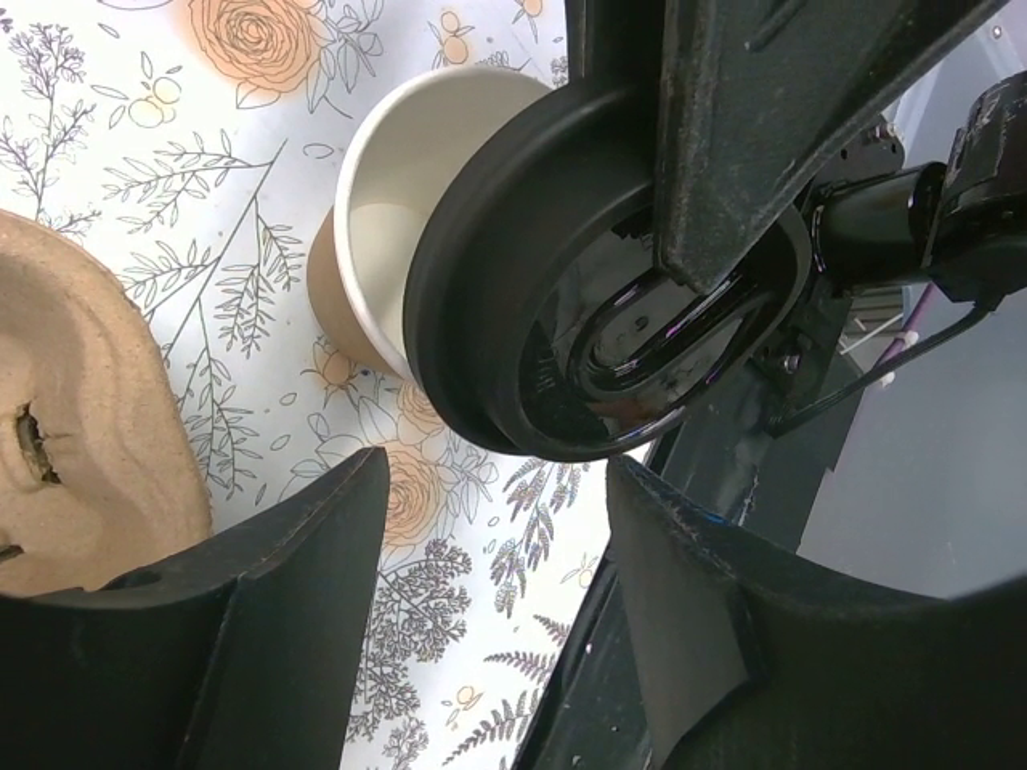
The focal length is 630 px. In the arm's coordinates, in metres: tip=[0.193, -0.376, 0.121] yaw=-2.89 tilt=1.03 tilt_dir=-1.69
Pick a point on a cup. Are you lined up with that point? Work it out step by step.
Cup: pixel (411, 145)
Going straight down, the gripper lands at: (495, 466)
Offset right in the image ≈ -0.011 m
Offset up in the image ≈ 0.086 m
Image right, in the arm's axes = (cos(yaw), sin(yaw)) = (cos(-2.89), sin(-2.89)) = (-0.969, -0.249)
Image up, in the arm's axes = (-sin(yaw), cos(yaw)) = (0.249, -0.969)
Move = offset right × image right + offset up × image up = -0.011 × (-0.969, -0.249) + 0.086 × (0.249, -0.969) = (0.032, -0.081) m
New position = tip + move = (0.193, -0.376) + (0.032, -0.081) = (0.225, -0.457) m
Length of the move = √(0.032² + (-0.081)²) = 0.087 m
Lined up (within 0.02 m)? 0.087 ≥ 0.02, so no
